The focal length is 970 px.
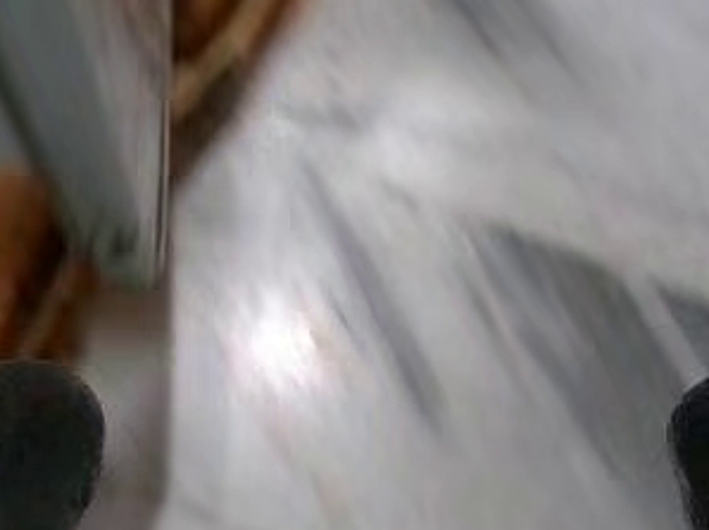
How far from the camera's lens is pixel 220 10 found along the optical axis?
808mm

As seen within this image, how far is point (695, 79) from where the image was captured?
0.900 metres

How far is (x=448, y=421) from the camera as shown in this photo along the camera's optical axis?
74.7cm

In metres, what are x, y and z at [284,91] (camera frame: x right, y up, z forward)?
(-0.062, 0.149, 0.860)

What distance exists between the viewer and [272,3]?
2.805ft

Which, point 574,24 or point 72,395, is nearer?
point 72,395

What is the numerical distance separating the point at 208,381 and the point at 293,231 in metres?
0.146

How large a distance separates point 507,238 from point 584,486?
0.695 ft

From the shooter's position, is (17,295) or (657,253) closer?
(17,295)

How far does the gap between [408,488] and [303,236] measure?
8.79 inches

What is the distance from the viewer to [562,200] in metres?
0.840

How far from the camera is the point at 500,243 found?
81.7 cm

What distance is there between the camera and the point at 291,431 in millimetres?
734

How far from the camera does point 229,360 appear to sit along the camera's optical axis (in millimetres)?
754

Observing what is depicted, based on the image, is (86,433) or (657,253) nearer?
(86,433)

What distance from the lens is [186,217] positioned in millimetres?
802

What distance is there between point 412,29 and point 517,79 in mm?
103

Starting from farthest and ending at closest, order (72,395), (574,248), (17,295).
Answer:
(574,248), (17,295), (72,395)

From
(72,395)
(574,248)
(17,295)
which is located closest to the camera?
(72,395)

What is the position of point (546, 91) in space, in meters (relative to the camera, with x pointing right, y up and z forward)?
(0.167, 0.150, 0.883)

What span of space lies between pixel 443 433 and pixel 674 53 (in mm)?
418

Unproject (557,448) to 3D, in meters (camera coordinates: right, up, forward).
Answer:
(0.155, -0.141, 0.746)

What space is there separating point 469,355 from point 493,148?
19.1cm
